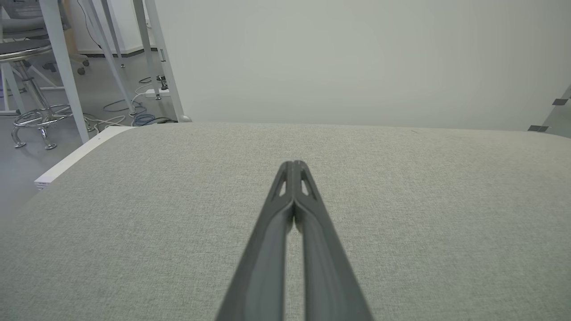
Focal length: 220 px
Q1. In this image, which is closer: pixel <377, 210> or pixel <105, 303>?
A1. pixel <105, 303>

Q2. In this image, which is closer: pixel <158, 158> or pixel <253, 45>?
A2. pixel <158, 158>

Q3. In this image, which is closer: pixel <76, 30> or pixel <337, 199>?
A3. pixel <337, 199>

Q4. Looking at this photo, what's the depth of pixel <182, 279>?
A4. 197 mm

